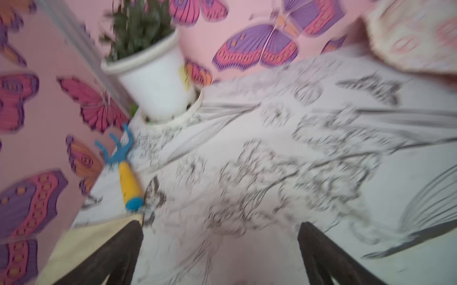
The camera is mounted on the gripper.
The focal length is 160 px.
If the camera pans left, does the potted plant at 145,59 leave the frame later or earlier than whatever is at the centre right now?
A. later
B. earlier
A
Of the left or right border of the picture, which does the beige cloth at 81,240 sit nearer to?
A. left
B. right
A
